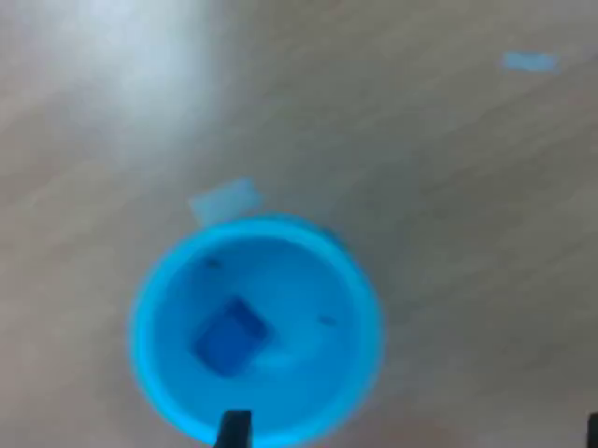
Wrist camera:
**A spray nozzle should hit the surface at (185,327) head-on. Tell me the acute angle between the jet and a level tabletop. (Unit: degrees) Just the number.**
15

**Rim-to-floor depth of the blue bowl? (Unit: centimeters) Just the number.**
7.2

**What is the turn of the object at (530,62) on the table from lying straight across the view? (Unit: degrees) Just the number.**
4

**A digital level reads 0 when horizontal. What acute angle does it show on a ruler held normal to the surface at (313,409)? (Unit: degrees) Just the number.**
2

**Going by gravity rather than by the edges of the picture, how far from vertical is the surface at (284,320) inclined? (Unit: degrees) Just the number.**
83

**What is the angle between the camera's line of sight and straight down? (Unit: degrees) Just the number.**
12

